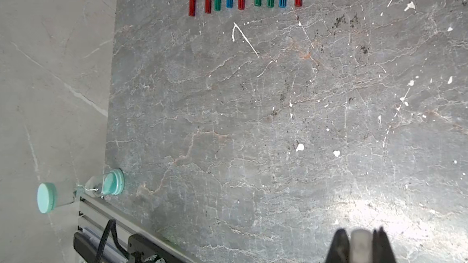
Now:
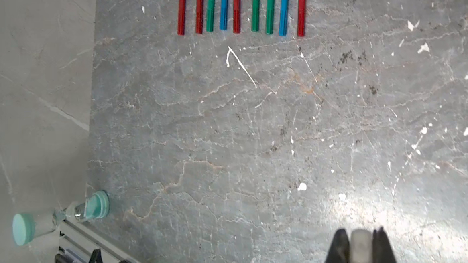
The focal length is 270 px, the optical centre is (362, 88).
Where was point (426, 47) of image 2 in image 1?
[411, 4]
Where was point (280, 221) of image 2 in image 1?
[279, 182]
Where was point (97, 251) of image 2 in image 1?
[112, 222]
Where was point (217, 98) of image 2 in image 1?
[223, 71]
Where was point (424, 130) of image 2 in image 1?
[411, 82]
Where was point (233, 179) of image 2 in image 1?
[237, 145]
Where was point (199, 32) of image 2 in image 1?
[208, 12]
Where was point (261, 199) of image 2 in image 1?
[262, 163]
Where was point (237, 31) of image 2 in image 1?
[241, 7]
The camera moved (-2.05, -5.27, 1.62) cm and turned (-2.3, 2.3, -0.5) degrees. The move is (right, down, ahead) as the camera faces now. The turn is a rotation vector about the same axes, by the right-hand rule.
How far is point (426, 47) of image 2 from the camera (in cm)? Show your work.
Match in image 1: (411, 4)
Lens distortion: small, but non-square pixels can throw off triangulation
Estimated depth ~ 25.4 cm
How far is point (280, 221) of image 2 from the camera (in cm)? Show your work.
Match in image 1: (279, 182)
Lens distortion: small, but non-square pixels can throw off triangulation
Estimated depth ~ 32.4 cm
